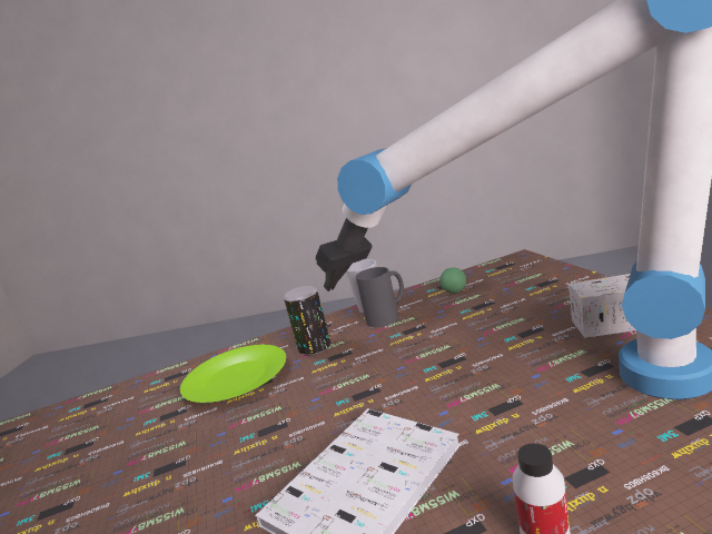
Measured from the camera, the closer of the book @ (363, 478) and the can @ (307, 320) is the book.
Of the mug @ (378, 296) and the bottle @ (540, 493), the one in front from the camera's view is the bottle.
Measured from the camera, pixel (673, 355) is 25 inches away.
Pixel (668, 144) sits 22 inches from the camera.
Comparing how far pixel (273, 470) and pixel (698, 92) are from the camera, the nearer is pixel (698, 92).
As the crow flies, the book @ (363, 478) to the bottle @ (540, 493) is 8 inches.
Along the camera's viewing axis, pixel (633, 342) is 28 inches out.
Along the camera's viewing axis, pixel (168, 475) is 28 inches out.
